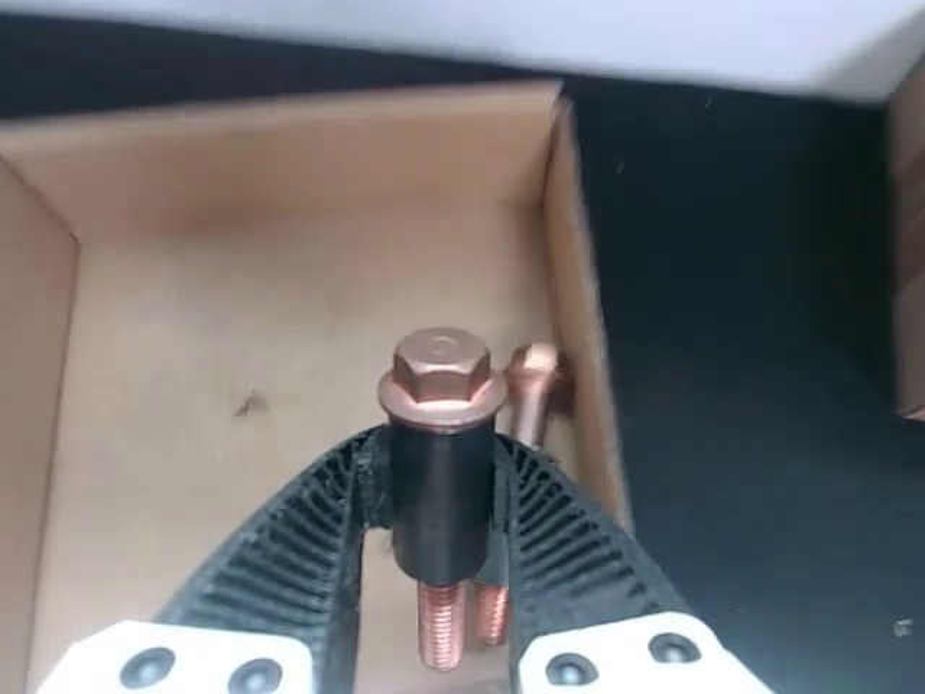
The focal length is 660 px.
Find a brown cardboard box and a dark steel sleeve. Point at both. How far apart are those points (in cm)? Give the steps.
Brown cardboard box: at (204, 260), depth ≈ 26.0 cm
Dark steel sleeve: at (441, 470), depth ≈ 11.6 cm
Difference in the image plane ≈ 11.1 cm
Depth difference = 26.0 − 11.6 = 14.4 cm
Straight-line distance = √(difference in the image plane² + depth difference²) = √(11.1² + 14.4²) = 18.2 cm
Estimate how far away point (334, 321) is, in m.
0.247
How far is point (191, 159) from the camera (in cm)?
23.4
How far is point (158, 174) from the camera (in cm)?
24.1
